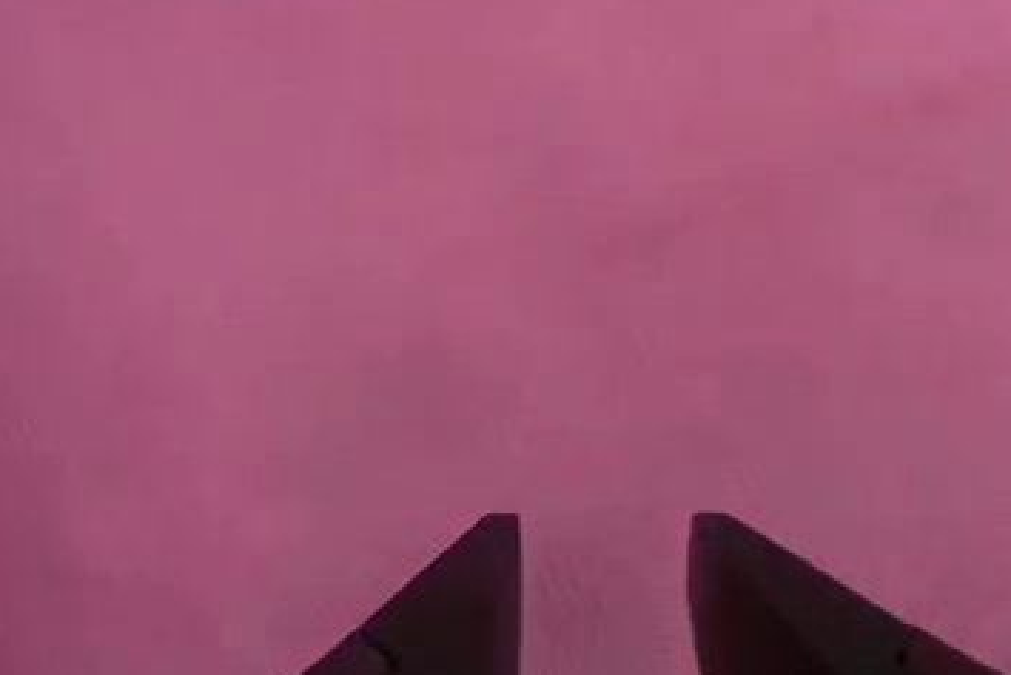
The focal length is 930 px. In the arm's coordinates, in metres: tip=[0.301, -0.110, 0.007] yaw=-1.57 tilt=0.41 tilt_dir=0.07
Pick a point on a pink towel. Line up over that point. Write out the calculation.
Pink towel: at (482, 186)
Spot straight below the gripper: (611, 526)
Gap right in the image ~ -0.019 m
Gap up in the image ~ 0.050 m
Image right, in the arm's axes = (cos(yaw), sin(yaw)) = (cos(-1.57), sin(-1.57)) = (0.001, -1.000)
Image up, in the arm's axes = (-sin(yaw), cos(yaw)) = (1.000, 0.001)
Move = gap right * image right + gap up * image up = -0.019 * (0.001, -1.000) + 0.050 * (1.000, 0.001) = (0.050, 0.019) m
Goal = tip + move = (0.301, -0.110) + (0.050, 0.019) = (0.351, -0.091) m
Distance to move = sqrt(0.050**2 + 0.019**2) = 0.053 m
Lined up before moving (within 0.02 m)? 0.053 >= 0.02, so no
